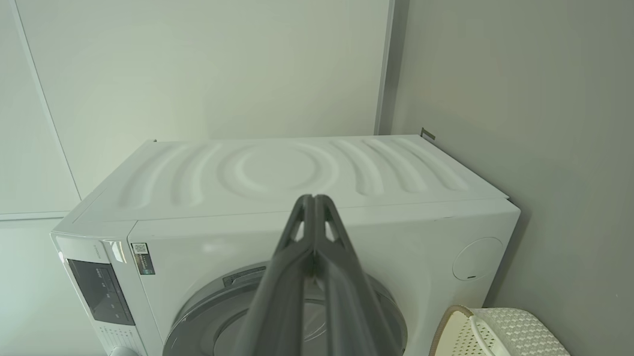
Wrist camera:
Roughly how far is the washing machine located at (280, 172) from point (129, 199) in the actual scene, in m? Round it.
approximately 0.31 m

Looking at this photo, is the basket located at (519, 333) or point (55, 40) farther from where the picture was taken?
point (55, 40)

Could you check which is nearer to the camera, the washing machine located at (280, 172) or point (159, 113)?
the washing machine located at (280, 172)

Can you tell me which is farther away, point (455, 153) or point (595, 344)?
point (455, 153)

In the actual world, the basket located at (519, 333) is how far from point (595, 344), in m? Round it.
approximately 0.11 m

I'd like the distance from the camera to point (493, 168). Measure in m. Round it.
approximately 0.69 m

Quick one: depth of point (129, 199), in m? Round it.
approximately 0.52 m

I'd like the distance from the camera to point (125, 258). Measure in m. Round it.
approximately 0.44 m

